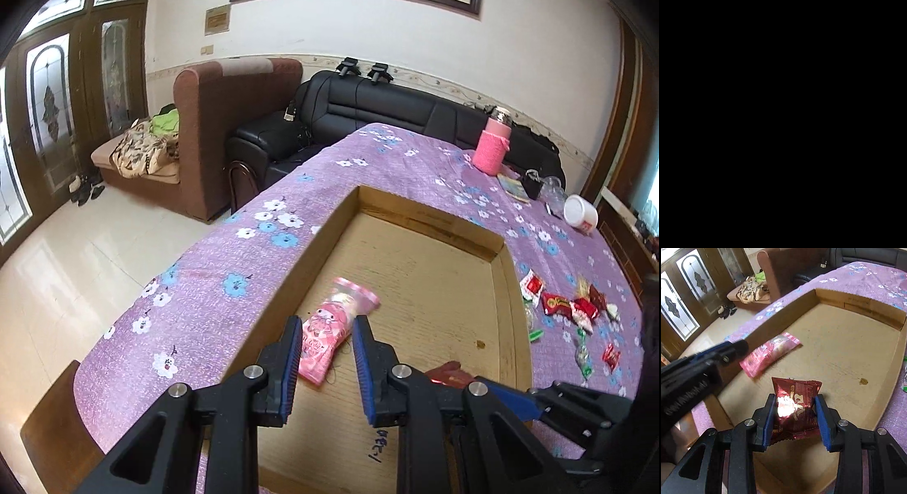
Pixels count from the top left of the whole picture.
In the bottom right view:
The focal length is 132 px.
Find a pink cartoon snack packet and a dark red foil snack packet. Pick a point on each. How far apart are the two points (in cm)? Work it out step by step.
Pink cartoon snack packet: at (770, 352), depth: about 19.3 cm
Dark red foil snack packet: at (796, 391), depth: about 11.5 cm
Difference across the image: about 5.5 cm
Depth difference = 19.3 - 11.5 = 7.8 cm
Distance = sqrt(difference across the image^2 + depth difference^2) = sqrt(5.5^2 + 7.8^2) = 9.5 cm
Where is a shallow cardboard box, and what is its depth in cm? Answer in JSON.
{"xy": [861, 300], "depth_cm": 20.8}
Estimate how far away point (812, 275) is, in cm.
108.9
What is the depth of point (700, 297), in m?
2.011
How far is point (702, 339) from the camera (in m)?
2.164
